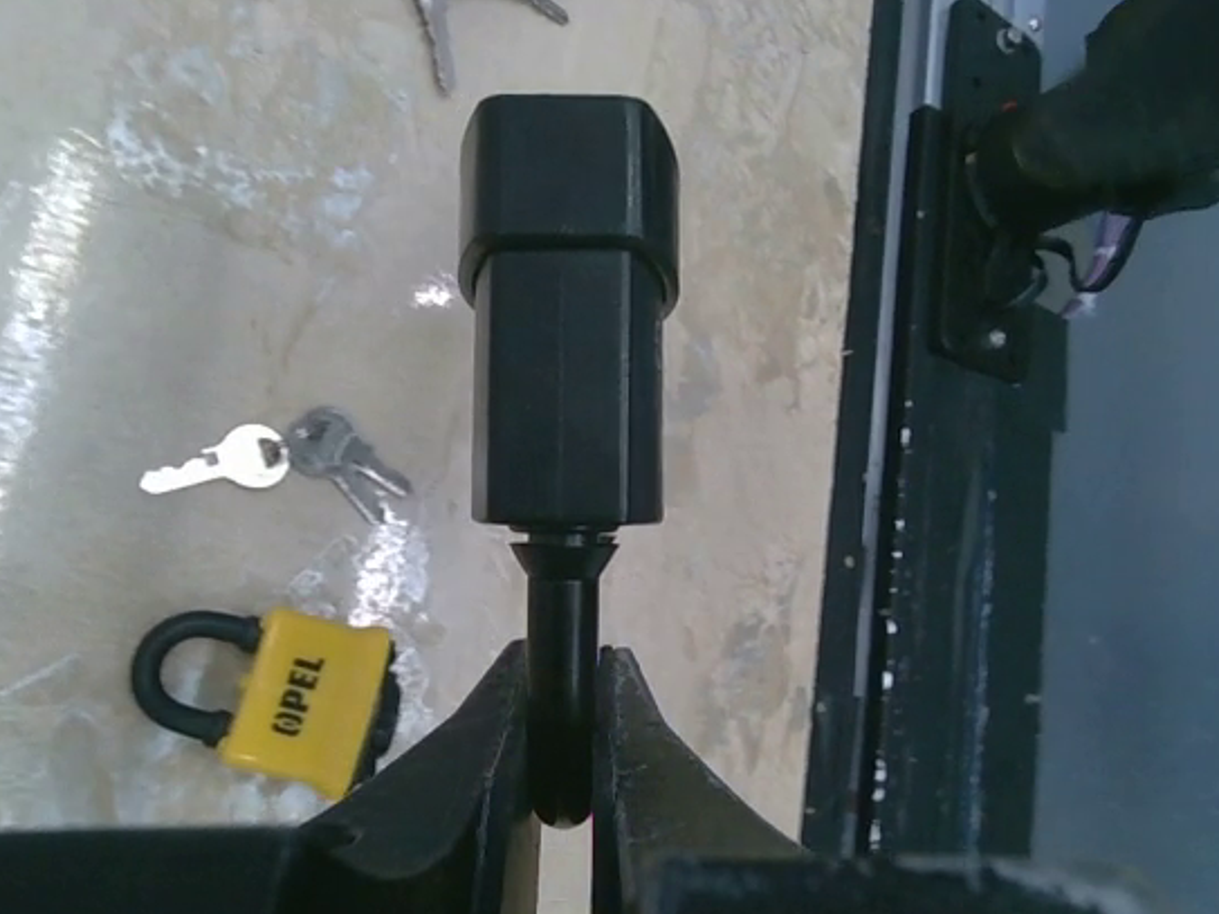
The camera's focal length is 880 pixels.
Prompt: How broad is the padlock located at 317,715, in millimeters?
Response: 42 millimeters.

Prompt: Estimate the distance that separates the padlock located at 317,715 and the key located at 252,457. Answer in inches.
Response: 3.1 inches.

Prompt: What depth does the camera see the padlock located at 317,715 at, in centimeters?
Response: 23.5 centimeters.

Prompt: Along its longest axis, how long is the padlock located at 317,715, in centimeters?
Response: 7.0 centimeters.

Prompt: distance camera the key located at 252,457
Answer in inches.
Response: 10.1 inches.

